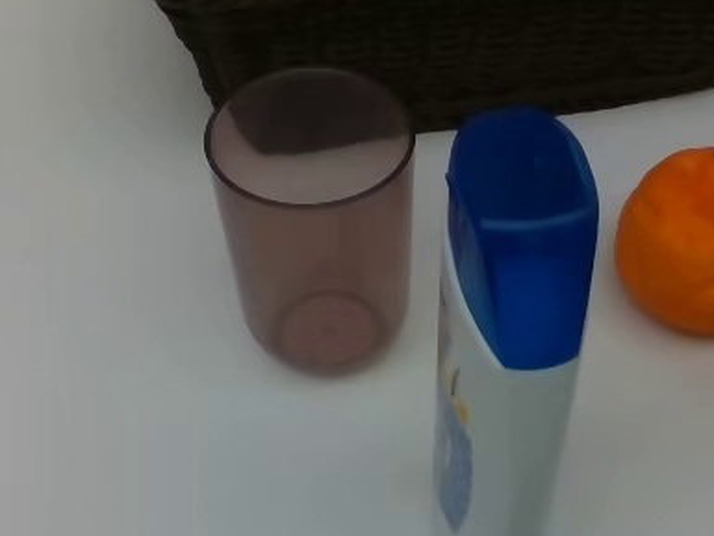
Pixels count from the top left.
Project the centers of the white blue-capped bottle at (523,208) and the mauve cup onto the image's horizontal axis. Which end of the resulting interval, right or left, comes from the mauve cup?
Left.
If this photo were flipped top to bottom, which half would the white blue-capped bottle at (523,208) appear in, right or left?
Right.
